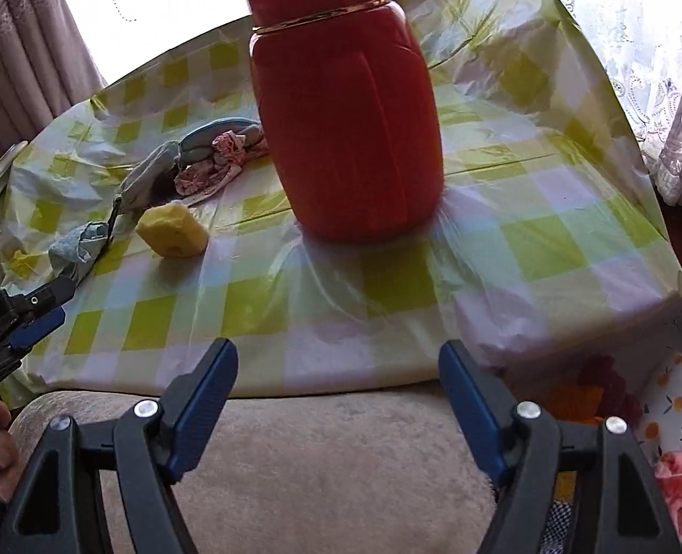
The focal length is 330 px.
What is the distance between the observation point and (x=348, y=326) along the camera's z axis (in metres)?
0.217

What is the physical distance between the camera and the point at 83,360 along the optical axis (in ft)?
0.829

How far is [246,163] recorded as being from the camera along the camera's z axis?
15.11 inches

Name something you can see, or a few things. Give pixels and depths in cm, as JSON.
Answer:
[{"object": "beige cushion", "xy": [313, 470], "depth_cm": 13.5}, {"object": "tall red thermos", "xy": [342, 100], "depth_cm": 15.7}, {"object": "yellow sponge", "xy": [173, 231], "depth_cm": 26.6}]

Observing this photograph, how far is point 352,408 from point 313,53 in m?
0.197

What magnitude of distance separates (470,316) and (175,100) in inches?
25.28

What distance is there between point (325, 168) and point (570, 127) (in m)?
0.278

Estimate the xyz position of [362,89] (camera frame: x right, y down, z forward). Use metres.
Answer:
(0.011, -0.096, 0.149)

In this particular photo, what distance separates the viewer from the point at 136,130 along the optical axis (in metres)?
0.519

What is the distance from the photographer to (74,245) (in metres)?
0.313

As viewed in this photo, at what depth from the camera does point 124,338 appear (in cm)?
25.7

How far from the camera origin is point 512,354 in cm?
17.8

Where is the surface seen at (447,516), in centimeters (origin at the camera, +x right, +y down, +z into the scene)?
(4.7, 10.9, 11.4)

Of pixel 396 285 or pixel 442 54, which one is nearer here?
pixel 396 285

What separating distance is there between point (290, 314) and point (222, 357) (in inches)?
5.11

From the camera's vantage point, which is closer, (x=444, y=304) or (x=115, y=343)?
(x=444, y=304)

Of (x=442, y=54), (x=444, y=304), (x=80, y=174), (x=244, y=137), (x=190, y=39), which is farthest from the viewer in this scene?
(x=190, y=39)

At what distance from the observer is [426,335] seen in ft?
0.654
